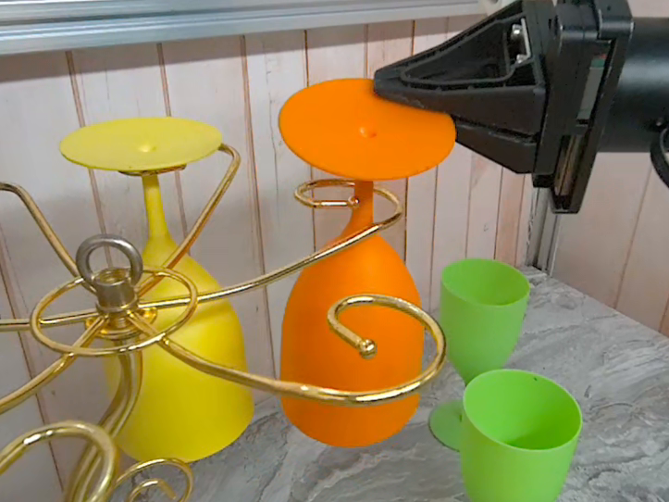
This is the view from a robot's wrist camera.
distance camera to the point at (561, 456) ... 379 millimeters
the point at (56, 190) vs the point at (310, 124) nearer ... the point at (310, 124)
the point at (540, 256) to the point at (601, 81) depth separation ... 698 millimeters
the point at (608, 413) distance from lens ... 631 millimeters
